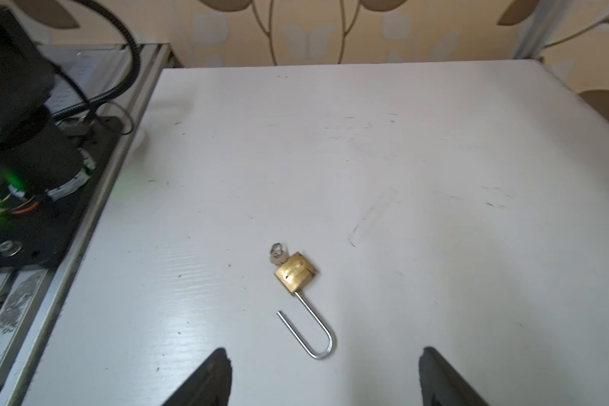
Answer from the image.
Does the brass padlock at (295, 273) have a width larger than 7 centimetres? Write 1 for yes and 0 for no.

0

